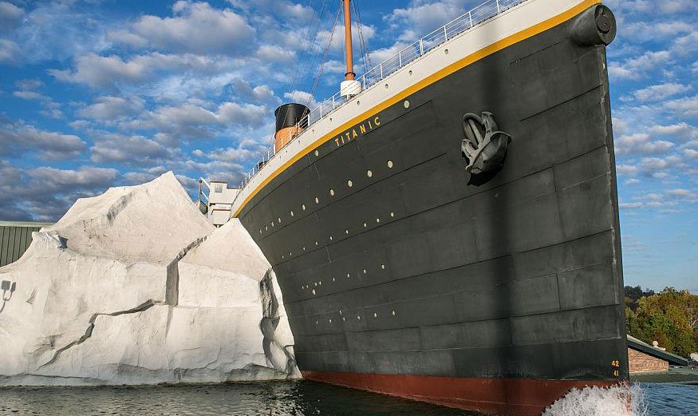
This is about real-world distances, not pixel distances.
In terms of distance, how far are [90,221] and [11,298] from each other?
4.28m

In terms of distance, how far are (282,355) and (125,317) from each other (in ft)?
21.8

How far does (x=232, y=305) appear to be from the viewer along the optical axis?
19.4 meters

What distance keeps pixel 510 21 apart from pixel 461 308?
681 centimetres

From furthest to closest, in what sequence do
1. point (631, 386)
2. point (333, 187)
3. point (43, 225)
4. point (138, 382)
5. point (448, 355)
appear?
point (43, 225)
point (138, 382)
point (333, 187)
point (448, 355)
point (631, 386)

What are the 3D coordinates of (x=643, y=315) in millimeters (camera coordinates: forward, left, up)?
(65215, -41514, -15187)

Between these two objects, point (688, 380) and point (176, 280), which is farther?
point (688, 380)

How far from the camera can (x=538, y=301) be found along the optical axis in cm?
1028

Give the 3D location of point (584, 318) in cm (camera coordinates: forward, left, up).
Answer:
(971, -493, -231)

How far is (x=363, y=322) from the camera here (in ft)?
46.7

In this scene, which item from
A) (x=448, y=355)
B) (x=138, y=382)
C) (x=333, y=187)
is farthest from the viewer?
(x=138, y=382)

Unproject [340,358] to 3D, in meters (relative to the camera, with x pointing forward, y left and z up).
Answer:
(15.70, 0.29, -5.05)

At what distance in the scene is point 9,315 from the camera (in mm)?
19564

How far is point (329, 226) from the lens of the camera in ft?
49.1

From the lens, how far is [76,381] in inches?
756

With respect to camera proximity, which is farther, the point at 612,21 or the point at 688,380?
the point at 688,380

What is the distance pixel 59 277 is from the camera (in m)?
19.4

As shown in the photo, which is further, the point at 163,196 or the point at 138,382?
the point at 163,196

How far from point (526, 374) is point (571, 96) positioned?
20.1 ft

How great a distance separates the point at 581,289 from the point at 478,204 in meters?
2.90

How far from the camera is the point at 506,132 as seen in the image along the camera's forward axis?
35.8ft

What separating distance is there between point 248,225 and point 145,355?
22.5 ft

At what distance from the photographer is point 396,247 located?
12.9 m
